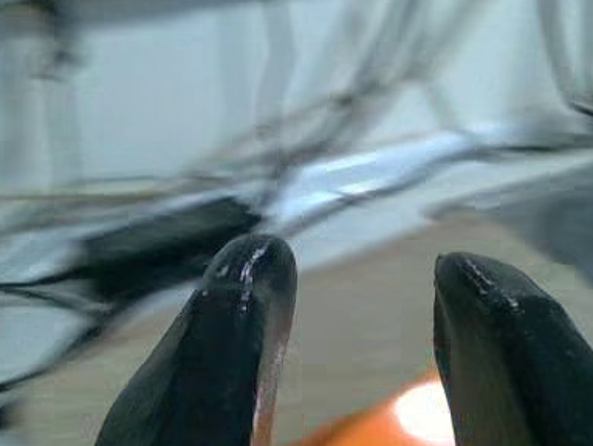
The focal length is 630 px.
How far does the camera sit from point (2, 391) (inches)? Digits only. 13.8
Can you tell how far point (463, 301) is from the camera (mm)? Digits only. 85
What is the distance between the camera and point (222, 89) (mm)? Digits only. 482
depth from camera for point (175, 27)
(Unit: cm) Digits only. 45.8
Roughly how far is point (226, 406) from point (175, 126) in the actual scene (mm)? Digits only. 436
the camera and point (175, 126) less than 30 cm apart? No
